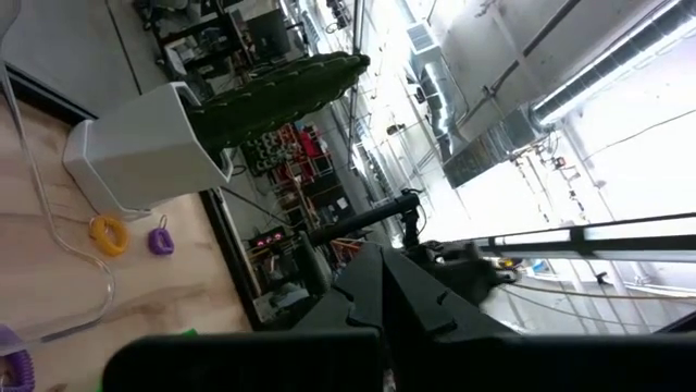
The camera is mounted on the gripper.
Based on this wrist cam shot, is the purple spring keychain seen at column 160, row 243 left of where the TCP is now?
yes
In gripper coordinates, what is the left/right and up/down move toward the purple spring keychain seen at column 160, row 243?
217 millimeters left; 119 millimeters down
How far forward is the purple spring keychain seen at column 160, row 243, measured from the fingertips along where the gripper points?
243 millimeters
